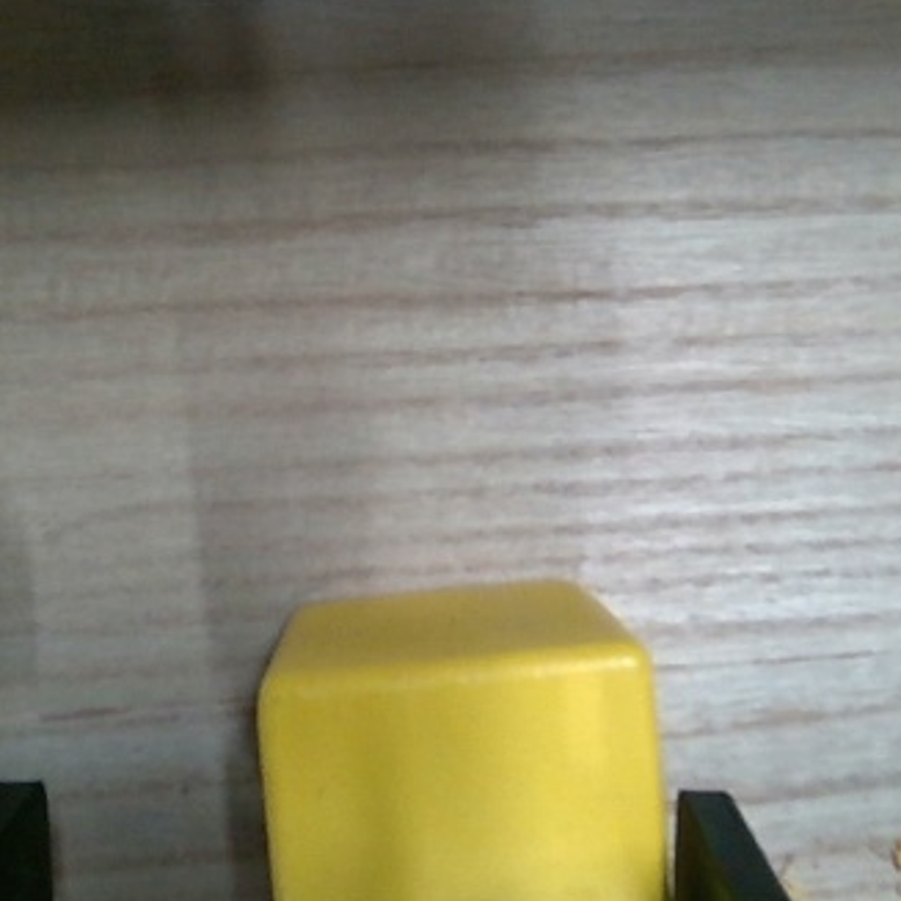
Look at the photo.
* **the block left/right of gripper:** right
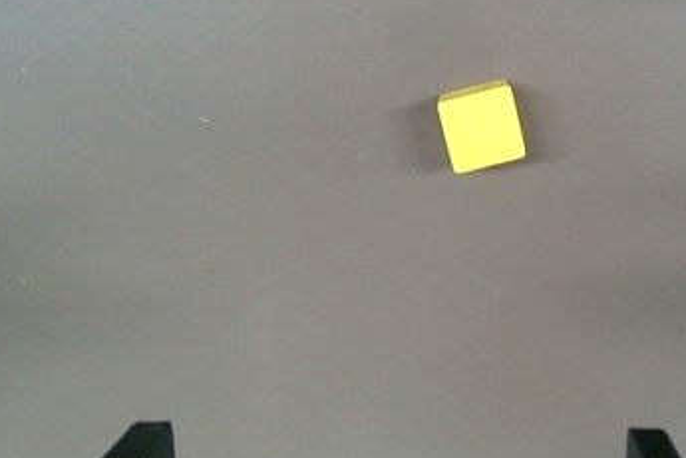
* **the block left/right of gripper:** right
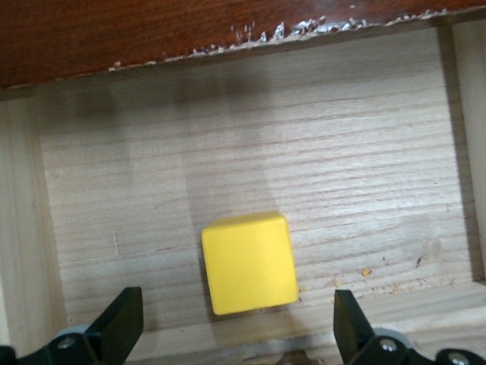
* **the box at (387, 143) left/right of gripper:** right
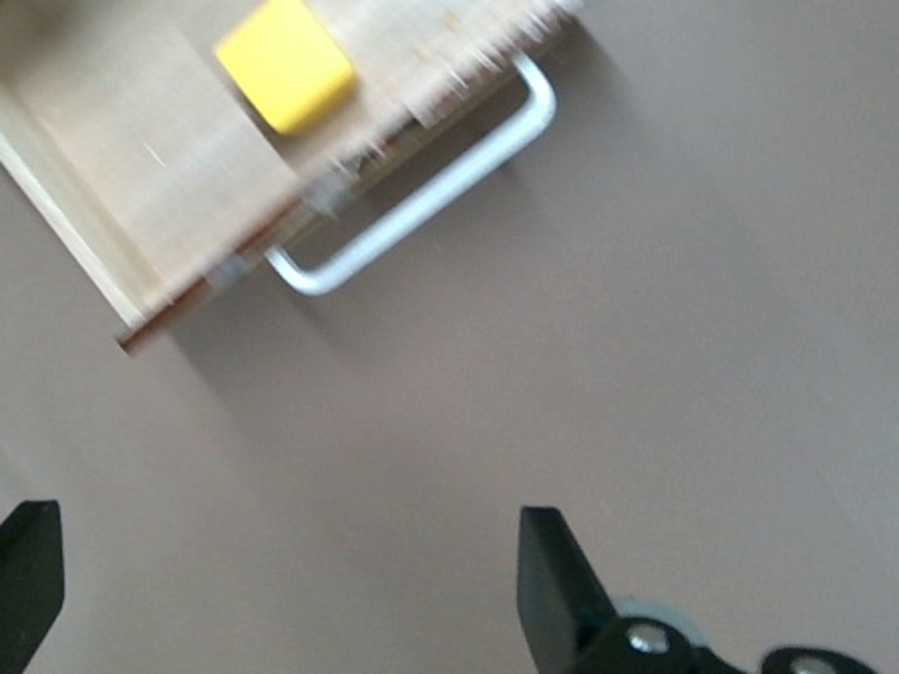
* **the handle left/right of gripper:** right
